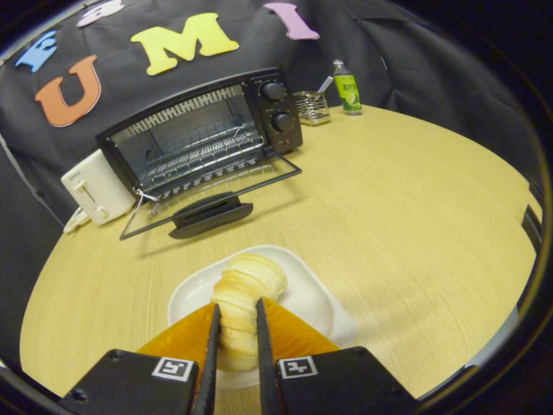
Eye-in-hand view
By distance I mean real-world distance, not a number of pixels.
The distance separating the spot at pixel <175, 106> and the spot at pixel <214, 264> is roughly 277 mm.
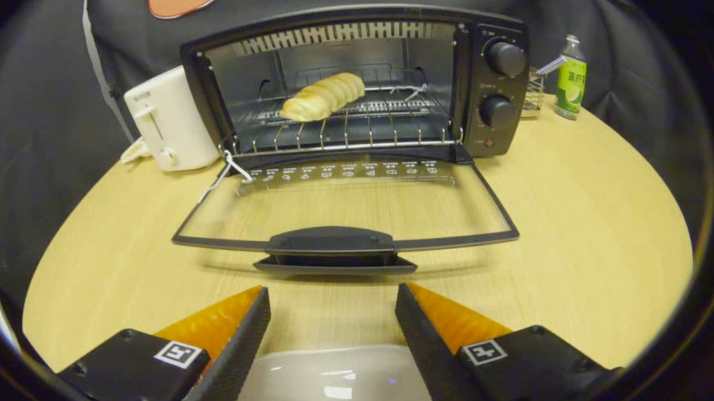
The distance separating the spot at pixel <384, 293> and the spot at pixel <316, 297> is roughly 48 mm.
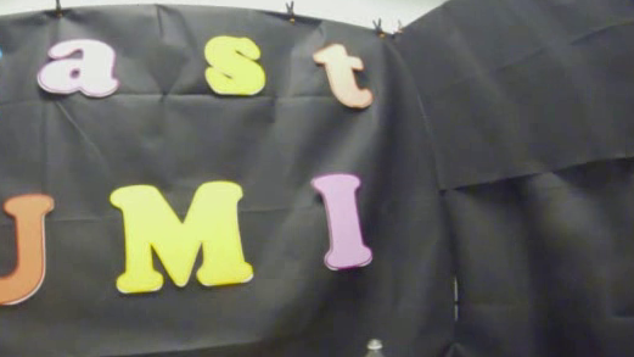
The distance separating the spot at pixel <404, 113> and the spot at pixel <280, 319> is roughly 926 mm.
